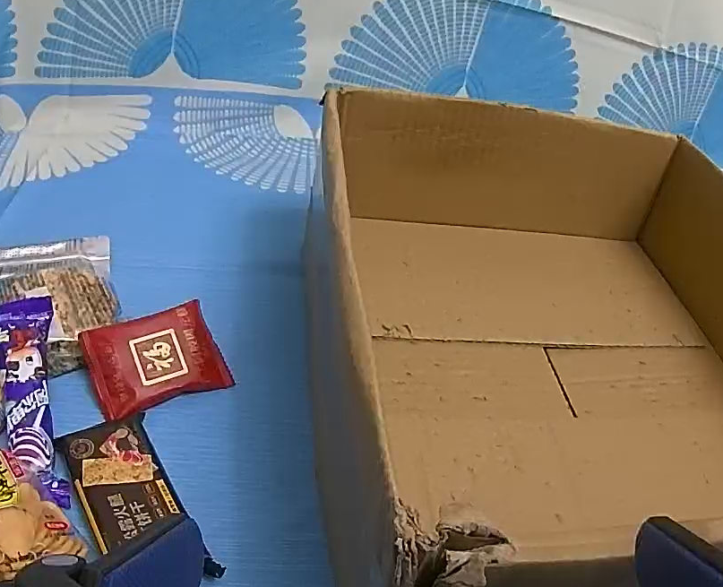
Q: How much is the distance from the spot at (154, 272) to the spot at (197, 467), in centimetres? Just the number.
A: 17.7
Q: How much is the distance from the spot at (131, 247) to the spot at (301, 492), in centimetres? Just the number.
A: 25.0
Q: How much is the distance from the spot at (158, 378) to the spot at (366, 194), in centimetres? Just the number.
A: 20.6
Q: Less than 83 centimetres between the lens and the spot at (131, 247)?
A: Yes.
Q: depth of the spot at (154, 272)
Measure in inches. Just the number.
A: 18.2
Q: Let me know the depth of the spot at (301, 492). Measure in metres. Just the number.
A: 0.332
